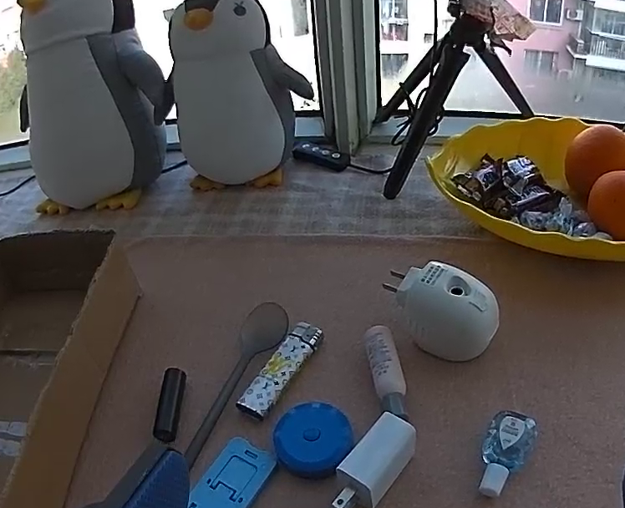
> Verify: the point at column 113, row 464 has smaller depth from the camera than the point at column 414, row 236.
yes
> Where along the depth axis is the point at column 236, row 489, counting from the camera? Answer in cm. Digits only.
28.8
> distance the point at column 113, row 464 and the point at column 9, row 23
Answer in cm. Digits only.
62.5
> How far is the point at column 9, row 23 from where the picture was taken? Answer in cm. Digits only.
59.4
